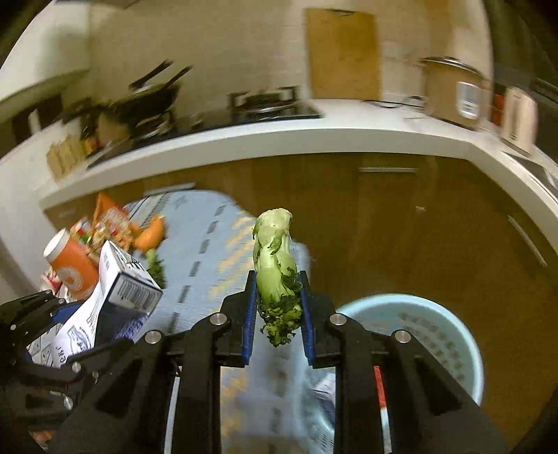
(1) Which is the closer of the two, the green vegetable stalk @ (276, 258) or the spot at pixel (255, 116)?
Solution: The green vegetable stalk @ (276, 258)
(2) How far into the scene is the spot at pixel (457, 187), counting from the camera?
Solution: 17.1 in
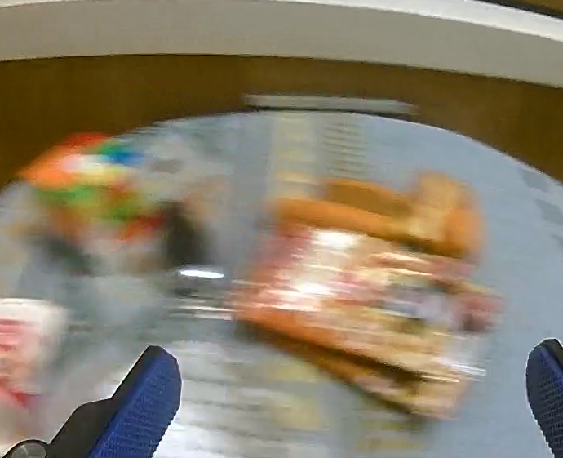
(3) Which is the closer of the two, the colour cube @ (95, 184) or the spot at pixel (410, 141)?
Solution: The colour cube @ (95, 184)
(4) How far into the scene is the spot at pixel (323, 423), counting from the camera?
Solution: 9.1 in
